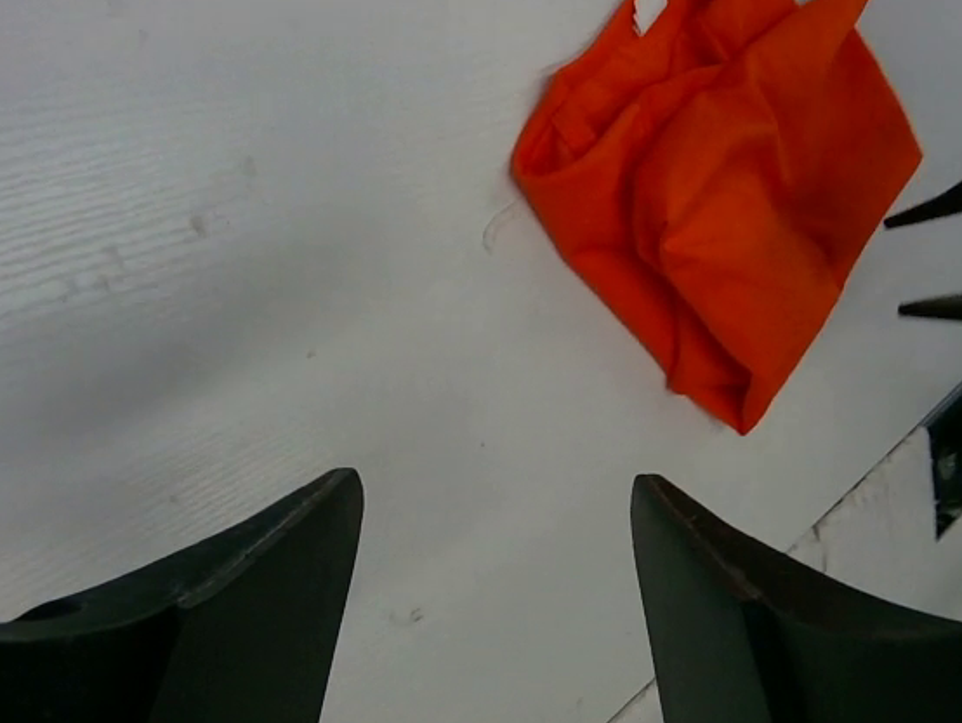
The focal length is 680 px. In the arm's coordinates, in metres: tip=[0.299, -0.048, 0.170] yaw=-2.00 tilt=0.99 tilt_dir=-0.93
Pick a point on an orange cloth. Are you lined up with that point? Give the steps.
Orange cloth: at (711, 164)
Going straight down, the gripper lands at: (285, 430)
Offset right in the image: about 0.197 m
Offset up in the image: about 0.127 m
Image right, in the arm's axes = (cos(yaw), sin(yaw)) = (cos(-2.00), sin(-2.00)) = (-0.416, -0.909)
Image up, in the arm's axes = (-sin(yaw), cos(yaw)) = (0.909, -0.416)
Move = offset right * image right + offset up * image up = 0.197 * (-0.416, -0.909) + 0.127 * (0.909, -0.416) = (0.033, -0.232) m
Target = tip + move = (0.299, -0.048) + (0.033, -0.232) = (0.332, -0.280) m
Length of the move = sqrt(0.033^2 + (-0.232)^2) = 0.234 m
Lined up (within 0.02 m)? 0.234 >= 0.02, so no
